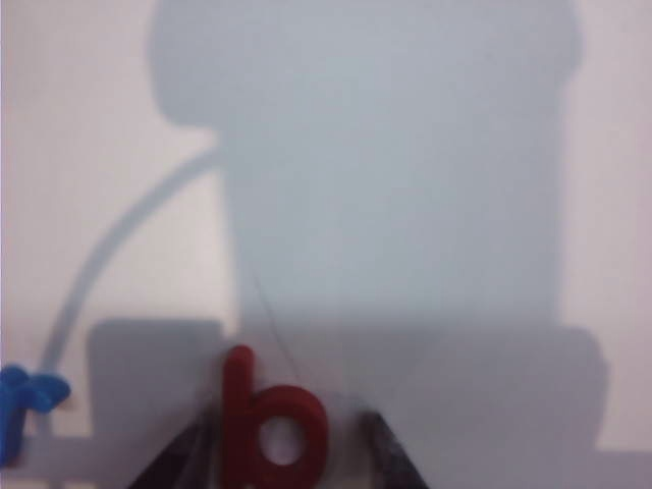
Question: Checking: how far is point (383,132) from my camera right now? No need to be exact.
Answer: roughly 9 centimeters

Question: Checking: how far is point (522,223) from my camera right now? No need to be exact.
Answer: roughly 9 centimeters

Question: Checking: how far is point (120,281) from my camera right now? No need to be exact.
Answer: roughly 10 centimeters

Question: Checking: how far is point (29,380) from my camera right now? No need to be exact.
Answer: roughly 10 centimeters

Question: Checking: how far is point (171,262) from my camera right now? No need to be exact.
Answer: roughly 10 centimeters

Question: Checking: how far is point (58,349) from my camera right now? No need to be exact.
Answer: roughly 10 centimeters

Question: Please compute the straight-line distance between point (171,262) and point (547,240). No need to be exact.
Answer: roughly 8 centimeters

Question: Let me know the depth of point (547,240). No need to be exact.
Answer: roughly 9 centimeters

